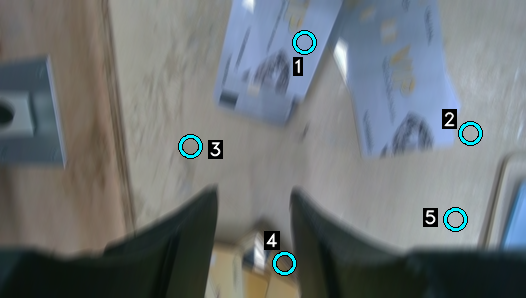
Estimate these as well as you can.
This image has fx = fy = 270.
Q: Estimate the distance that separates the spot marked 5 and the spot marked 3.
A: 0.197 metres
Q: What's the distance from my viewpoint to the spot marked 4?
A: Roughly 0.198 metres.
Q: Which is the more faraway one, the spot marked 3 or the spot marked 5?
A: My answer is the spot marked 3.
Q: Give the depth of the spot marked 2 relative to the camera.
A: It's roughly 0.158 metres from the lens.
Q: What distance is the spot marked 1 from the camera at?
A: It's 0.156 metres away.
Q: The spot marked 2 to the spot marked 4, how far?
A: roughly 0.149 metres
